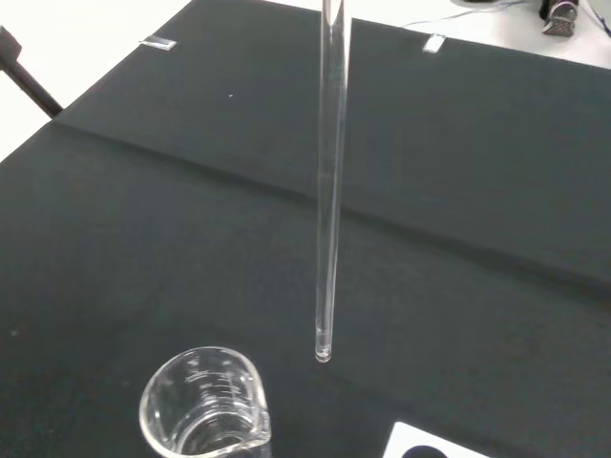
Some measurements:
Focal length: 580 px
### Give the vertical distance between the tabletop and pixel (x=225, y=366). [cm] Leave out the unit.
8.0

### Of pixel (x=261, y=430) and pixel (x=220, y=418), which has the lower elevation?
pixel (x=220, y=418)

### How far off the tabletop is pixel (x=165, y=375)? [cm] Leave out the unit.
8.9

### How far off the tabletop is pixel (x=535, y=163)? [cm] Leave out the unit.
0.0

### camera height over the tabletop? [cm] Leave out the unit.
40.5

